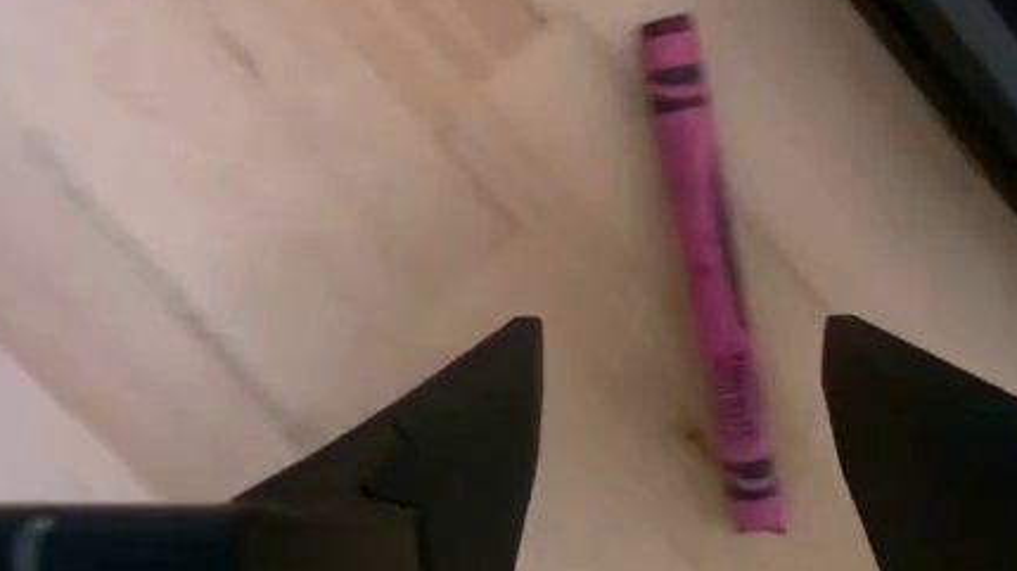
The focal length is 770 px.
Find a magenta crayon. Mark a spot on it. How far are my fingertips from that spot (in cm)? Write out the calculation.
Where the fingertips would meet: at (696, 341), depth: about 10.9 cm
Magenta crayon: at (667, 36), depth: about 11.3 cm
Forward = object depth - fingertip depth = 11.3 - 10.9 = 0.4 cm
Right of the fingertips: about -0.4 cm
Down from the fingertips: about -4.4 cm
Total distance = sqrt(forward^2 + right^2 + down^2) = sqrt(0.4^2 + (-0.4)^2 + (-4.4)^2) = 4.4 cm
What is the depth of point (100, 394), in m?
0.115
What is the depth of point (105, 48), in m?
0.111
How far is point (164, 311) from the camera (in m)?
0.115
